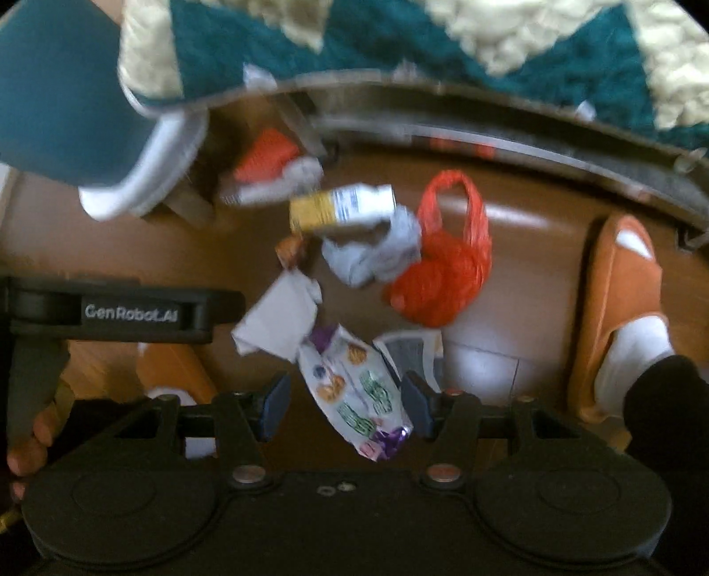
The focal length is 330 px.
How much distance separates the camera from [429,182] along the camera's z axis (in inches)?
16.67

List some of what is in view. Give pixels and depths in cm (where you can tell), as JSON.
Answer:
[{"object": "cookie wrapper", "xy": [355, 390], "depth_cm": 39.7}, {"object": "yellow-white bottle", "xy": [341, 208], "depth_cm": 39.7}, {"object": "red plastic bag", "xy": [443, 270], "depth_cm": 38.3}, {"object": "orange slipper", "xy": [616, 310], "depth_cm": 30.2}, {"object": "teal bin", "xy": [62, 93]}]

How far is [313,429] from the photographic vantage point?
446 millimetres

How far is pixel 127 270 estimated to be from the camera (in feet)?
1.91

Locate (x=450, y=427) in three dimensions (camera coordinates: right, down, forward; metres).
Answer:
(0.026, 0.029, 0.075)

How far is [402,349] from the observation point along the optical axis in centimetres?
39.5

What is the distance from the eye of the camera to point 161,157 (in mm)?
349

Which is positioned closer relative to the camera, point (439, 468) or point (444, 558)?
point (444, 558)

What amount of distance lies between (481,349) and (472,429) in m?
0.35

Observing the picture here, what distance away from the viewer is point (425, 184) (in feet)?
1.40

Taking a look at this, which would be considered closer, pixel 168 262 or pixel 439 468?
pixel 439 468

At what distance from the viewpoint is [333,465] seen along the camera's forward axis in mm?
433

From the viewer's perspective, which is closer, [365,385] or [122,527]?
[122,527]

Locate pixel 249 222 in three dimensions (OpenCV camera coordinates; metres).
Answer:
(-0.152, -0.140, 0.500)

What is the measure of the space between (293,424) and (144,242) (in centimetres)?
46.5

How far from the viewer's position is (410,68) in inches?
7.59

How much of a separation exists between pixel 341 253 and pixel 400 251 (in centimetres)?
7.4

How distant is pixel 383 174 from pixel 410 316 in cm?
20.9
